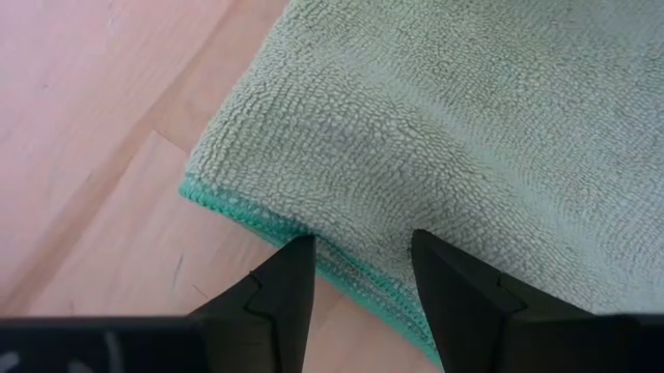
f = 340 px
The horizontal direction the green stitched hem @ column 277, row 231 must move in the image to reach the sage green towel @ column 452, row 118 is right.
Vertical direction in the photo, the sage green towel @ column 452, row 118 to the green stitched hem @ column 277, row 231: down.
